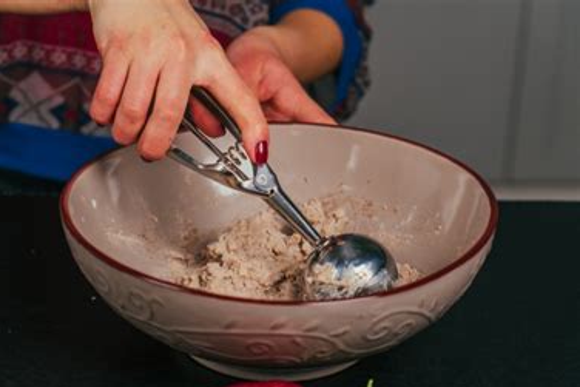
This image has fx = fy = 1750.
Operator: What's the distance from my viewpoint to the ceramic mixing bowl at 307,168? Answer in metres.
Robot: 1.163 m.
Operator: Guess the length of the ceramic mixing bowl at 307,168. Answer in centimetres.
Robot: 26.2 cm.
